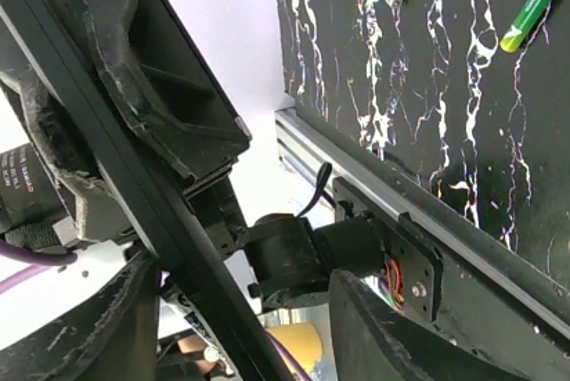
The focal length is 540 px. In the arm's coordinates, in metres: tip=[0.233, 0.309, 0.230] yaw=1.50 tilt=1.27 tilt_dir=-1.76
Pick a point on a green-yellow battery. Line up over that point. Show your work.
Green-yellow battery: pixel (529, 17)
Spot straight below the gripper: right of the picture
Offset right in the picture ≈ -0.140 m
Offset up in the picture ≈ -0.011 m
Picture right, in the arm's axes = (cos(yaw), sin(yaw)) = (cos(1.50), sin(1.50)) = (0.071, 0.997)
Picture up, in the arm's axes = (-sin(yaw), cos(yaw)) = (-0.997, 0.071)
Move = offset right * picture right + offset up * picture up = -0.140 * (0.071, 0.997) + (-0.011) * (-0.997, 0.071) = (0.001, -0.140) m
New position = tip + move = (0.233, 0.309) + (0.001, -0.140) = (0.234, 0.169) m
Length of the move = sqrt(0.001^2 + (-0.140)^2) = 0.140 m
Already lined up (within 0.02 m)? 0.140 >= 0.02, so no
